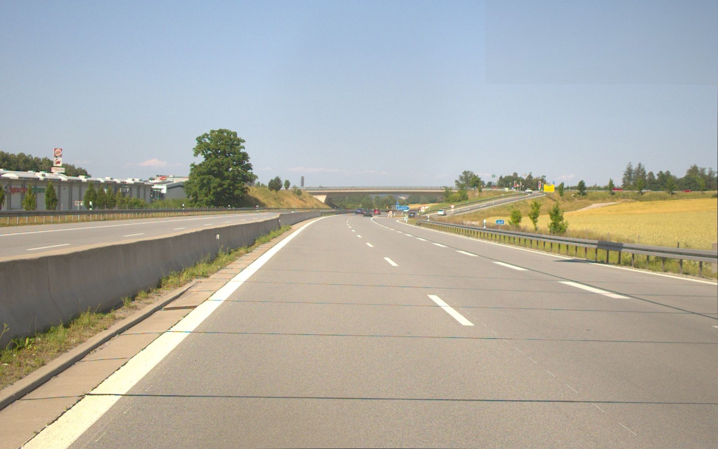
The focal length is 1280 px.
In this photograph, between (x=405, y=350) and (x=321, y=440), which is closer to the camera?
(x=321, y=440)

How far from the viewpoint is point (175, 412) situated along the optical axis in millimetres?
9403

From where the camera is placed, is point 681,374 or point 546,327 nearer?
point 681,374

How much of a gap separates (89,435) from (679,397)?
505 cm

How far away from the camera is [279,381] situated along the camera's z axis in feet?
36.4

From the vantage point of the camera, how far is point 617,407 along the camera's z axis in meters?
10.00

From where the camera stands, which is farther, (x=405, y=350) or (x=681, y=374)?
(x=405, y=350)

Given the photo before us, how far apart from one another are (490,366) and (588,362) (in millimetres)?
1204

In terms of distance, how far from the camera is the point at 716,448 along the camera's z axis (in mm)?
8368

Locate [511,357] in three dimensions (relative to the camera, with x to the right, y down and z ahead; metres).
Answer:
(1.61, 1.42, 13.40)

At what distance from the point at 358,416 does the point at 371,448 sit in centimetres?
134

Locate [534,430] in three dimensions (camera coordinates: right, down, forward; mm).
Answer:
(1256, 1475, 9033)

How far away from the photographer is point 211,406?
9.67 m

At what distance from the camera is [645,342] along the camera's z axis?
15314 millimetres

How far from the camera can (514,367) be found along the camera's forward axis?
41.0 ft

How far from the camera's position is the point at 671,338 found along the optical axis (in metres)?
16.0

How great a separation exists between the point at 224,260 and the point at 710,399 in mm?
22466

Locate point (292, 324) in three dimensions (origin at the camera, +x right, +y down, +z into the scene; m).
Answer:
(-0.83, 1.34, 16.52)

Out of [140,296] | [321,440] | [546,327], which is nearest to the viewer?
[321,440]

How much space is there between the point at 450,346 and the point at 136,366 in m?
3.88

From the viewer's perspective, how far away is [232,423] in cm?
900

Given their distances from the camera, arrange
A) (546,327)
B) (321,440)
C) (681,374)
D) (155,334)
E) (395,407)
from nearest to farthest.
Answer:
(321,440)
(395,407)
(681,374)
(155,334)
(546,327)

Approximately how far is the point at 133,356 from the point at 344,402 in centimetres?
363
